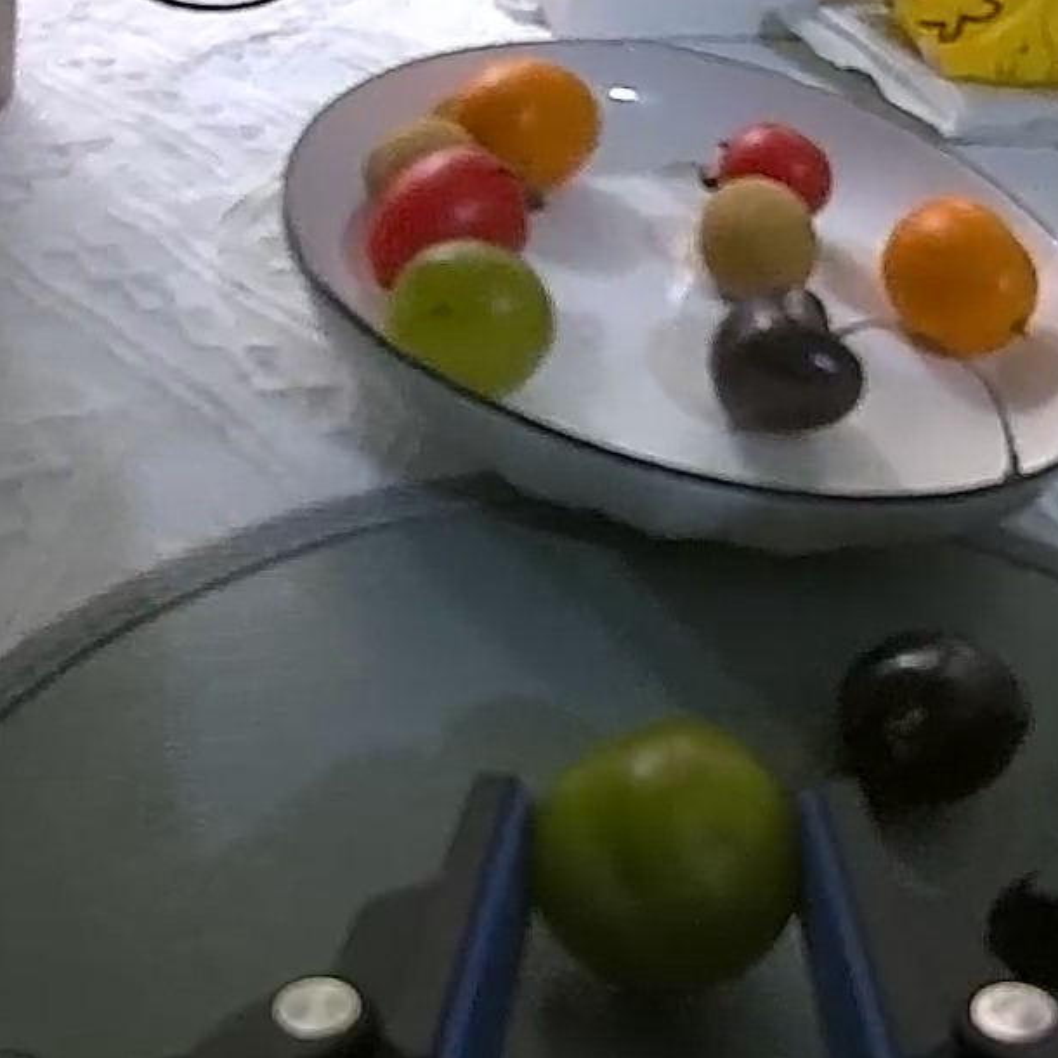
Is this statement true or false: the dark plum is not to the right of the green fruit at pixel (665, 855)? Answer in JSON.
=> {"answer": "false"}
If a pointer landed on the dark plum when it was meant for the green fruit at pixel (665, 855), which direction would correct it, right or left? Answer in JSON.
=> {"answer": "left"}
